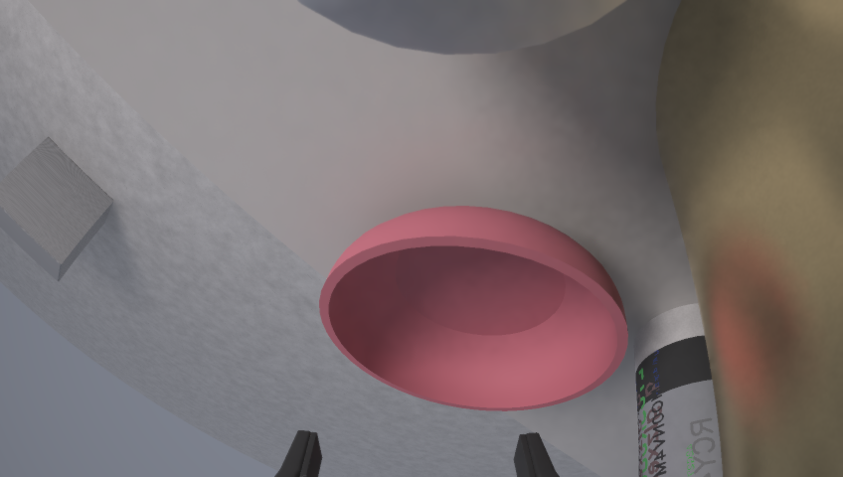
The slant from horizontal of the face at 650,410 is 90°.
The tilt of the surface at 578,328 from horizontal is 41°.
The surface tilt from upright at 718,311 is 1°.
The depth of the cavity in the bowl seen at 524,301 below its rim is 1 in.
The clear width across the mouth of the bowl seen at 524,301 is 4 in.
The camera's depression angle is 43°.
